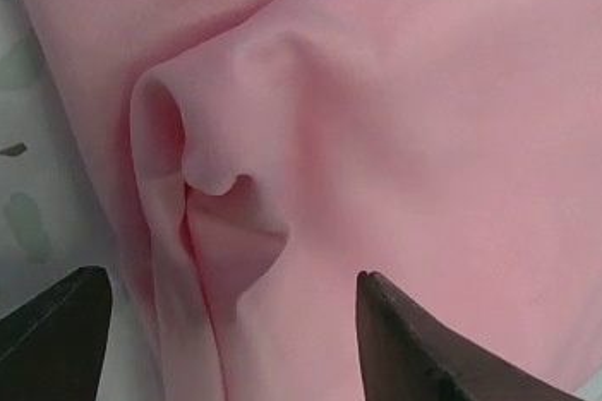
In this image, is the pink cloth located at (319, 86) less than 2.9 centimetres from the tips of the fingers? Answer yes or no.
No

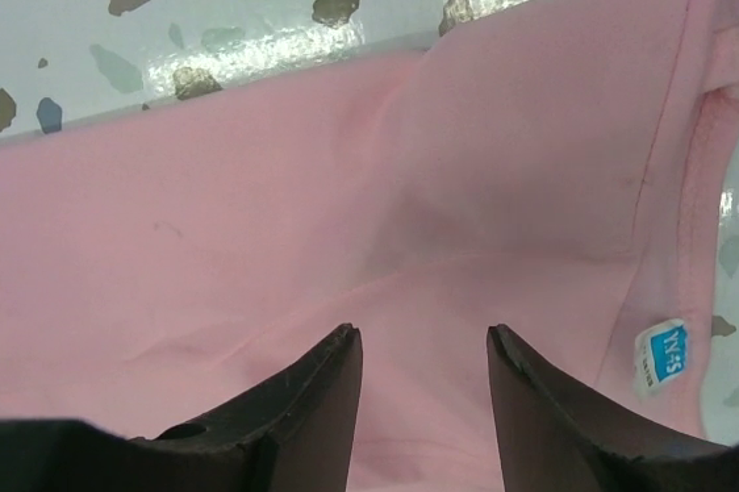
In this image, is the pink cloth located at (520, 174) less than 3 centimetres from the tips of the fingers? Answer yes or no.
No

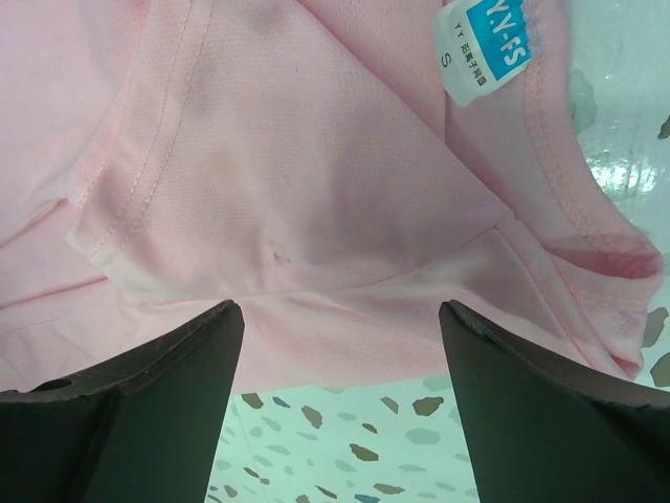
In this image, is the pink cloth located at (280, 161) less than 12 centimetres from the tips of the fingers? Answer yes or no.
Yes

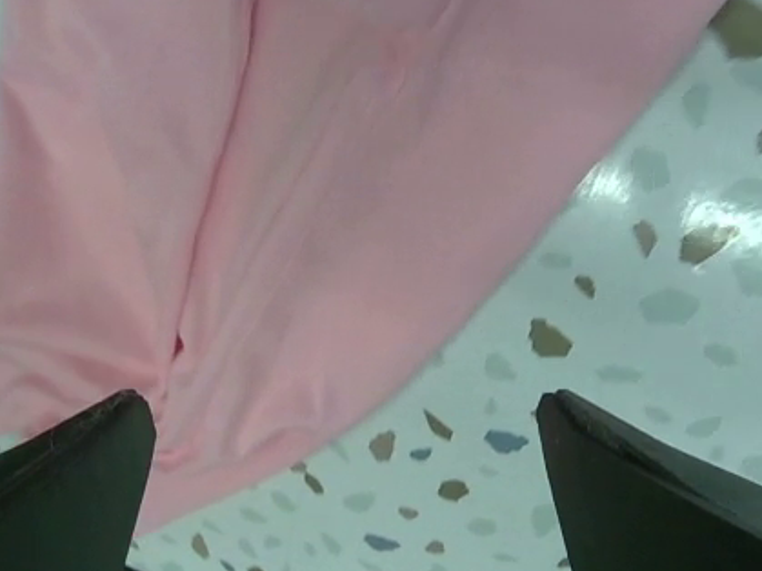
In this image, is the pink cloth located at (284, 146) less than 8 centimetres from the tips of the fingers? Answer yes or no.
No

